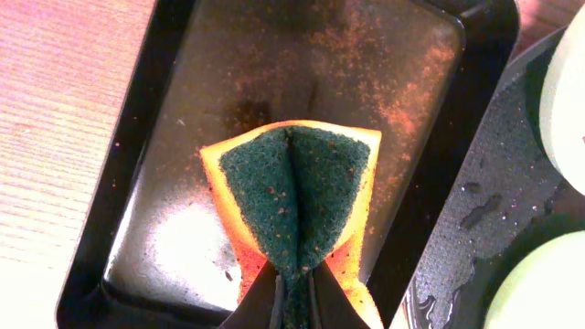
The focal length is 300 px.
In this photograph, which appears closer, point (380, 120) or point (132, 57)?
point (132, 57)

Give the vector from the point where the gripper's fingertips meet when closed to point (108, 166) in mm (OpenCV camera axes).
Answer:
(-92, -33, 51)

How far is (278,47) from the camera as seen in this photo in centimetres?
18.5

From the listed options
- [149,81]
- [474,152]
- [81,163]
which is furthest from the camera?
[474,152]

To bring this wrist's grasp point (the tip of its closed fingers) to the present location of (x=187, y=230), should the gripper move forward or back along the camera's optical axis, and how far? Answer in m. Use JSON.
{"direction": "forward", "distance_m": 0.097}

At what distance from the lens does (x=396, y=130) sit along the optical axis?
0.205 m

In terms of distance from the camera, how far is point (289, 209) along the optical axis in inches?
3.32

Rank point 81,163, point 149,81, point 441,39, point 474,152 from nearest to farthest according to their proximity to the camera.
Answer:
1. point 149,81
2. point 81,163
3. point 441,39
4. point 474,152

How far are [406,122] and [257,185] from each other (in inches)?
6.05

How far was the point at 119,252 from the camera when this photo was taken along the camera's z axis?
0.612 feet

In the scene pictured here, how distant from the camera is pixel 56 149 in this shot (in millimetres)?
176

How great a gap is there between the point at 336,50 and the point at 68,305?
211 mm

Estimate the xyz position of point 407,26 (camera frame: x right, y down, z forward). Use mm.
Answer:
(74, -92, 196)

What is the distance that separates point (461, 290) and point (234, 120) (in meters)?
0.223

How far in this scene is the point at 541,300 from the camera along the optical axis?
0.249 metres

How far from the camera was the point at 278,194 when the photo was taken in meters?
0.085

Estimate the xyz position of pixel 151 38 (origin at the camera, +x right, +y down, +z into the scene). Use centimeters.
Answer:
(-7.0, -6.1, 14.2)

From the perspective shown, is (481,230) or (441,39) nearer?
(441,39)

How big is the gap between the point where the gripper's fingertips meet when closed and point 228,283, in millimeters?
126

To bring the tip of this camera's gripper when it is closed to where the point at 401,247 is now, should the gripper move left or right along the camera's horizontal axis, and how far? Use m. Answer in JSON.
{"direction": "right", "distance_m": 0.072}

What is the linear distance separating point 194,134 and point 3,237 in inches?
5.16

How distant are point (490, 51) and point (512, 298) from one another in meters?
0.199

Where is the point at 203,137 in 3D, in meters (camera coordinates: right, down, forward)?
(-0.057, -0.017, 0.185)

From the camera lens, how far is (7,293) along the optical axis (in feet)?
0.605

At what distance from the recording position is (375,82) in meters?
0.198

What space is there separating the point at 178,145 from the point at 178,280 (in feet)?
0.294

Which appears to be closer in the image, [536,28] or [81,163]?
[81,163]
